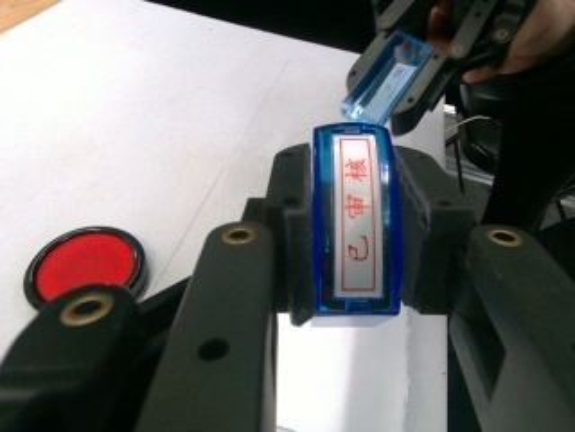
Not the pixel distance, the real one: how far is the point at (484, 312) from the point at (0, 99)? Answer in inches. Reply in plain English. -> From the point at (484, 312) to the point at (0, 99) it is 17.7 inches.
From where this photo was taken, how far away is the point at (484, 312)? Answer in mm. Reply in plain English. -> In this image, the depth of the point at (484, 312) is roughly 73 millimetres.
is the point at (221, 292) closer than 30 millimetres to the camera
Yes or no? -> no
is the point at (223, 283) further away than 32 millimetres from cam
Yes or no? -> yes
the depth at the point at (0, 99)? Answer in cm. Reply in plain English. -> The camera sees the point at (0, 99) at a depth of 38.2 centimetres.
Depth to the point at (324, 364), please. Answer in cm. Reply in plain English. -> Seen from the camera, the point at (324, 364) lies at a depth of 24.0 centimetres.
